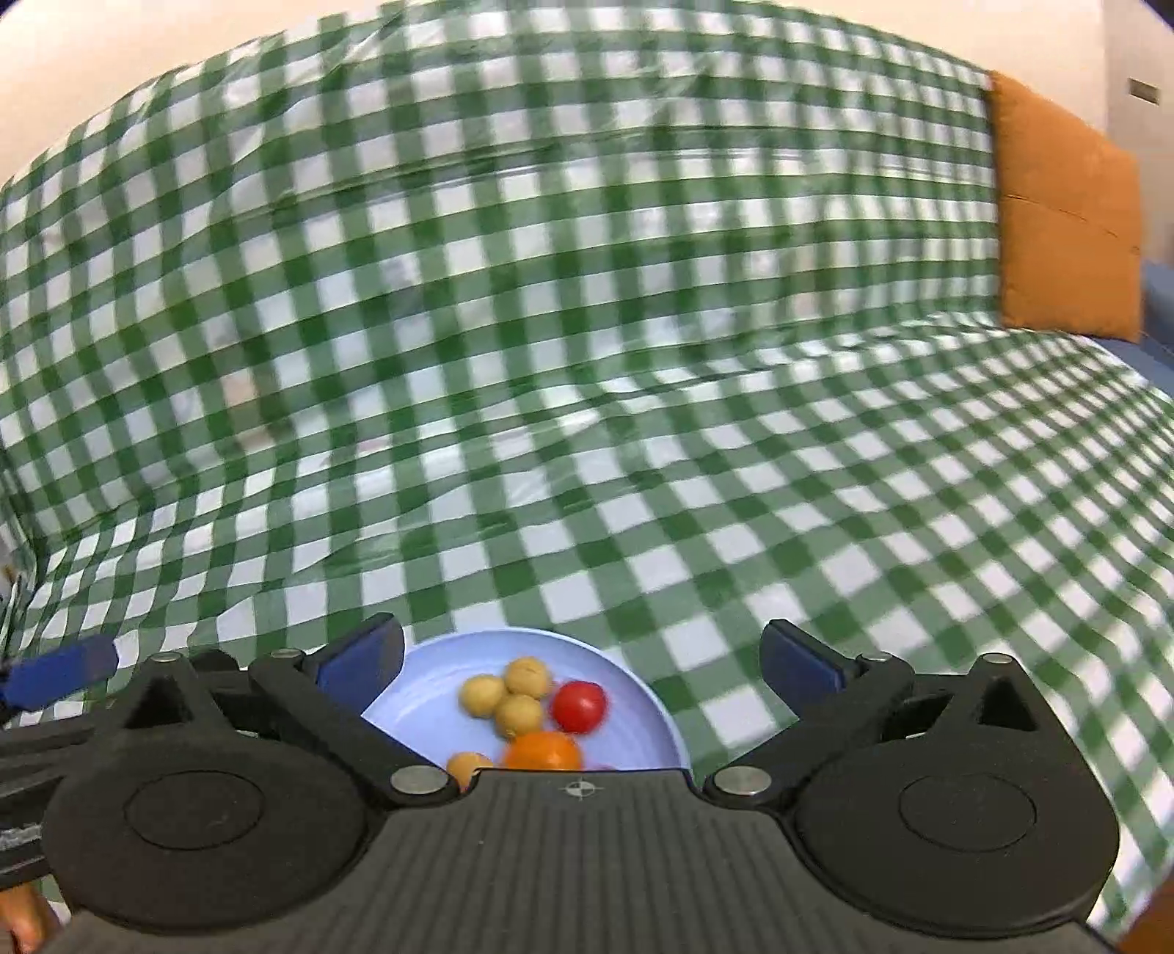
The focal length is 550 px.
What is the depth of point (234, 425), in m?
0.455
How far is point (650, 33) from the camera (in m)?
0.406
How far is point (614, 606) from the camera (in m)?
0.343
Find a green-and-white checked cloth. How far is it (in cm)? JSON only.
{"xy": [605, 326], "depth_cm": 52.9}
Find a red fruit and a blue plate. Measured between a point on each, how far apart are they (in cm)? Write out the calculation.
Red fruit: pixel (580, 704), depth ≈ 26.7 cm
Blue plate: pixel (417, 710), depth ≈ 28.9 cm
Difference in the image plane ≈ 9.6 cm
Depth difference = 28.9 − 26.7 = 2.2 cm
Total distance = √(difference in the image plane² + depth difference²) = √(9.6² + 2.2²) = 9.8 cm
